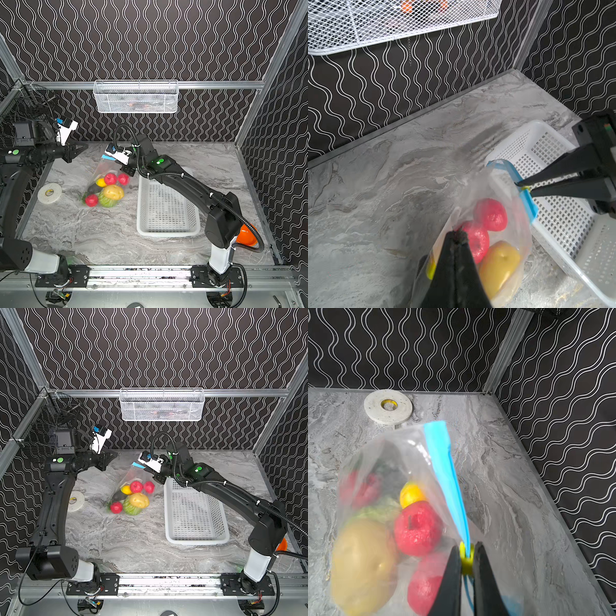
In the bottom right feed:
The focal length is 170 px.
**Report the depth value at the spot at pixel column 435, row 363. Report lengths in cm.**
55.2 cm

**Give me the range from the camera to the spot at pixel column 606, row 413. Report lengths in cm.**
37.6 cm

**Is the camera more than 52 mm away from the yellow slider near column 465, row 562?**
Yes

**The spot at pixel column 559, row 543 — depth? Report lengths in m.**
0.427 m

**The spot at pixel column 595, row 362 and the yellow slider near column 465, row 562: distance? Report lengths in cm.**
49.7 cm

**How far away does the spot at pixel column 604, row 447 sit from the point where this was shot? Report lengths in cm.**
38.7 cm

